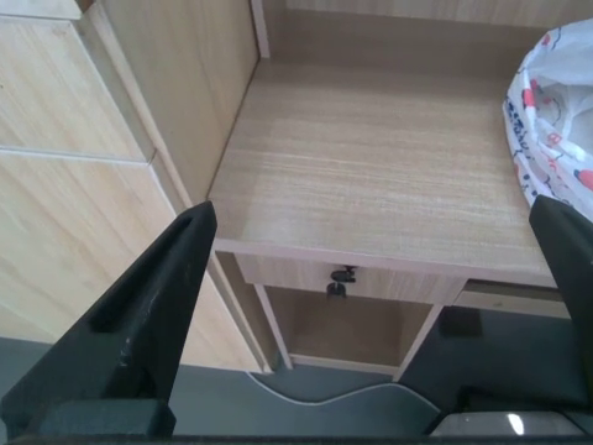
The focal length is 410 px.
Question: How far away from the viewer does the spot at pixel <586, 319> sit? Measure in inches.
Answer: about 3.7 in

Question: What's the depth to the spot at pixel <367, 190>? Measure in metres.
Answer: about 0.469 m

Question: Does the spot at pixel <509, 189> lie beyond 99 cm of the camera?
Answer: no

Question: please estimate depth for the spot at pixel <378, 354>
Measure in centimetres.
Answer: about 93.2 cm

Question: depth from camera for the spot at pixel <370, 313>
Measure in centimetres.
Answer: about 98.7 cm

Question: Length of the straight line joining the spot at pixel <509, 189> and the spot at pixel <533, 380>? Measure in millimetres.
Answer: about 764 mm

